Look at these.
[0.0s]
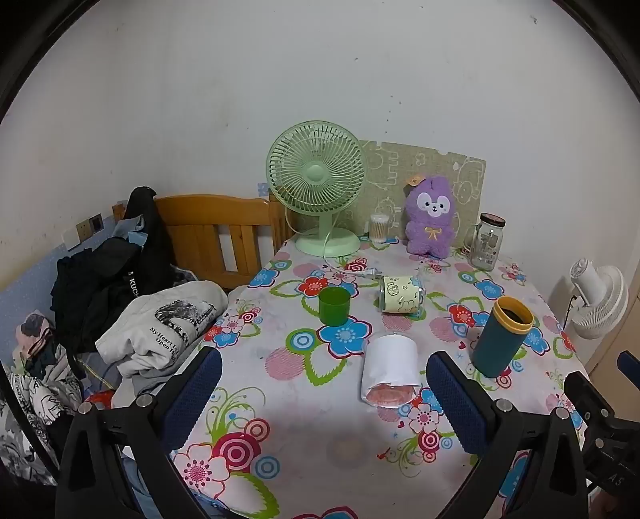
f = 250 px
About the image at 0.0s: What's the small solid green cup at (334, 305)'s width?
Around 1.9 in, I'd say.
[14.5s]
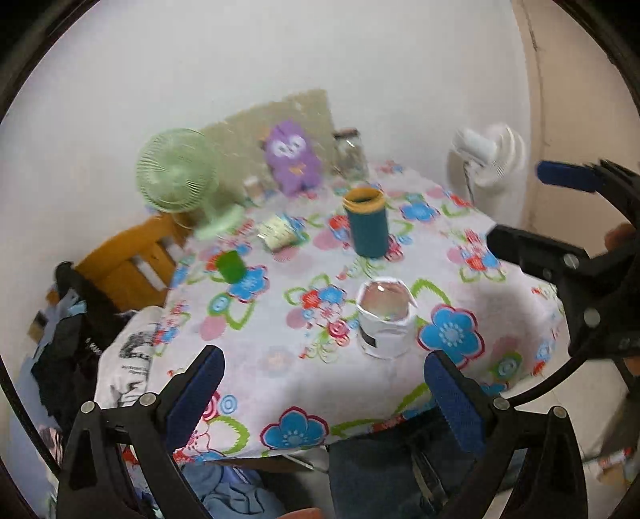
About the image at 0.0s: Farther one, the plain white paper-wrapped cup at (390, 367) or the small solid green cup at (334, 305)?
The small solid green cup lies farther out.
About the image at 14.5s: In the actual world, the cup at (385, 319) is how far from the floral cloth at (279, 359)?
Around 6.2 in, point to point.
